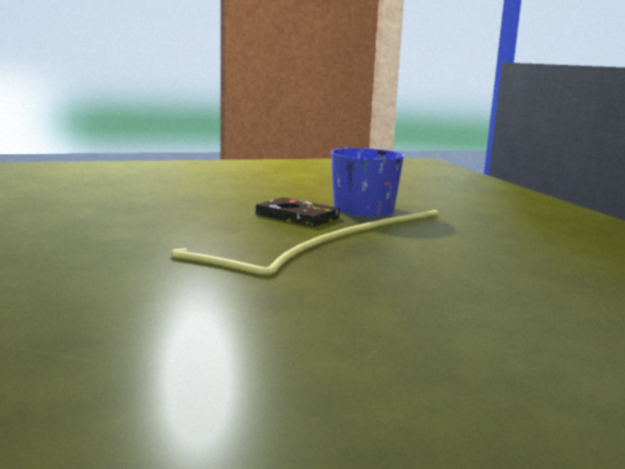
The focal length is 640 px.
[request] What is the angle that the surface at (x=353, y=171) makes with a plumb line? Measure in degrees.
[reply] 5°
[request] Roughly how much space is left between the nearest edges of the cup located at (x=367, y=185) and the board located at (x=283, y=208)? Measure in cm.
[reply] 2.2 cm
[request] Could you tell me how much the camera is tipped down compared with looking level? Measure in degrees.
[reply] 16°
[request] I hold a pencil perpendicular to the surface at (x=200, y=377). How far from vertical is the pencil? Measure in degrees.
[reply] 0°
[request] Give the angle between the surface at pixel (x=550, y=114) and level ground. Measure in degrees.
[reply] 90°
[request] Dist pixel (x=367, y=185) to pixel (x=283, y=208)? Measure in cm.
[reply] 9.9 cm
